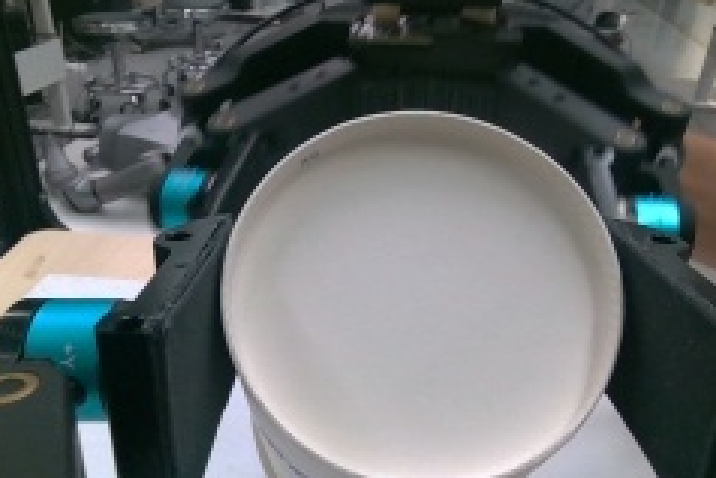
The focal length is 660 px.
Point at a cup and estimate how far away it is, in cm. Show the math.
Position in the image: (425, 305)
Edge pixels: (240, 378), (617, 274)
Span in pixels = sqrt((617 - 240)^2 + (378 - 274)^2) = 391 px
Actual span: about 4.8 cm
Depth = focal length * actual span / span in pixels = 660 * 4.8 / 391 = 8.1 cm
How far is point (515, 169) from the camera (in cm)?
8.8
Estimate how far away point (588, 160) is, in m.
0.158
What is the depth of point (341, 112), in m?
0.181
